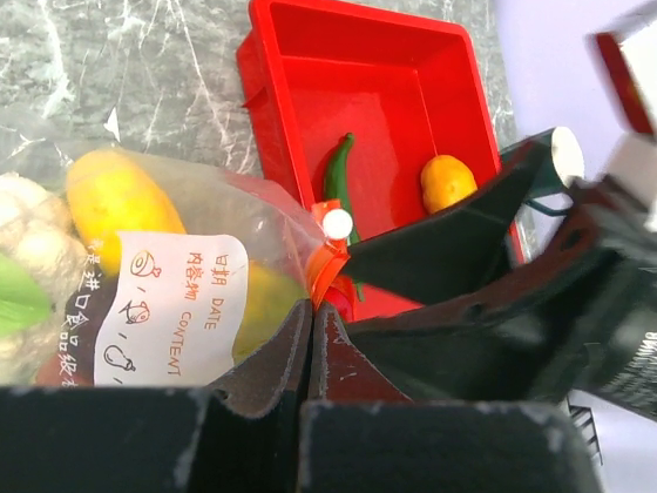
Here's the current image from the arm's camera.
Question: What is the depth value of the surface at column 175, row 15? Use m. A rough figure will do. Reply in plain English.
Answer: The camera sees the surface at column 175, row 15 at a depth of 0.41 m.

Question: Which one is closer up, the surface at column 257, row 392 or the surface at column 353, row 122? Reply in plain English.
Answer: Of the surface at column 257, row 392 and the surface at column 353, row 122, the lower depth value goes to the surface at column 257, row 392.

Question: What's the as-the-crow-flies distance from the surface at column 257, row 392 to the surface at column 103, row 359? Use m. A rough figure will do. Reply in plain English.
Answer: Straight-line distance, the surface at column 257, row 392 to the surface at column 103, row 359: 0.13 m.

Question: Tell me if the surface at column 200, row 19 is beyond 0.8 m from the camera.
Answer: nope

